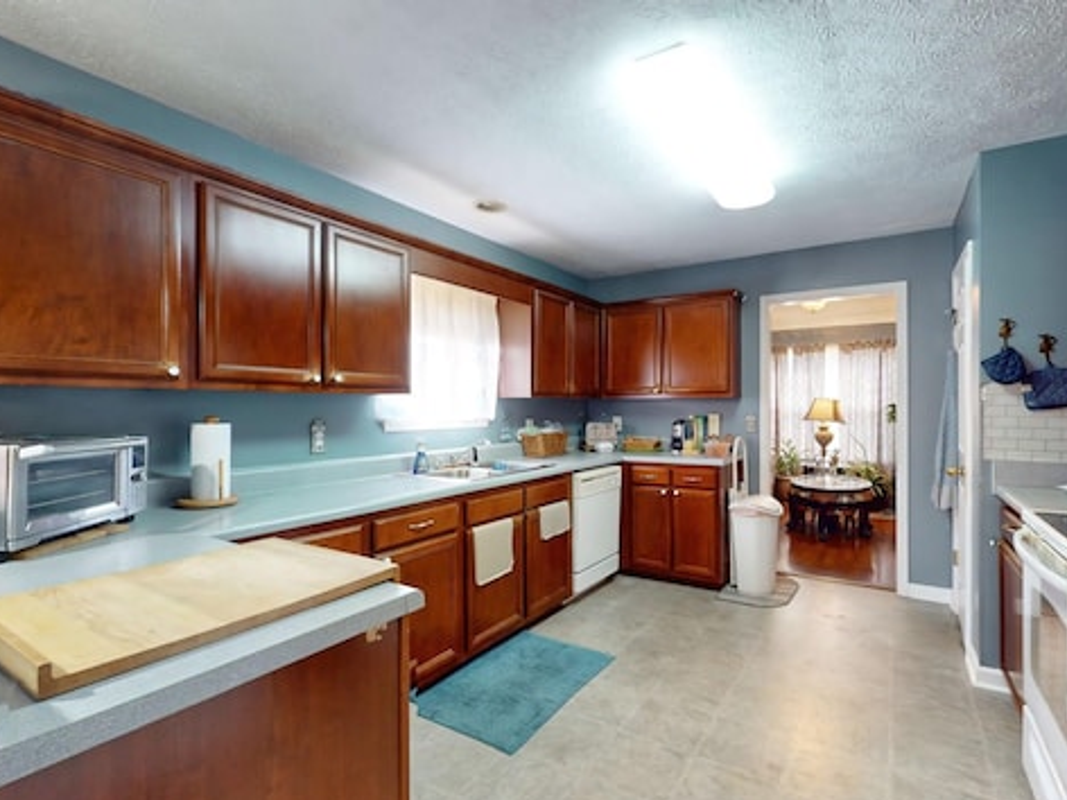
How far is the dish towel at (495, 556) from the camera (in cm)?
281.5
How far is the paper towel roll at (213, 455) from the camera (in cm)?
205.9
